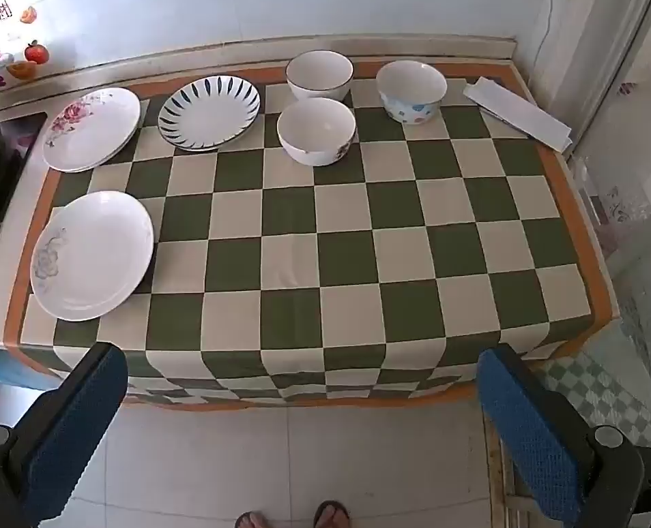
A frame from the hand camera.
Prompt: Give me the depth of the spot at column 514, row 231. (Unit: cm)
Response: 57.0 cm

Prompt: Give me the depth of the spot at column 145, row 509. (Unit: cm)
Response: 105.9 cm

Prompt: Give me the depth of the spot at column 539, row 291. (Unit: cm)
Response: 52.8 cm

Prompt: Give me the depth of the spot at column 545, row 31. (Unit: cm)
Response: 63.5 cm

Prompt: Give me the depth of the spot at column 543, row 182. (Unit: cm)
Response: 60.8 cm

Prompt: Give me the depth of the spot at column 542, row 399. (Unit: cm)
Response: 8.6 cm

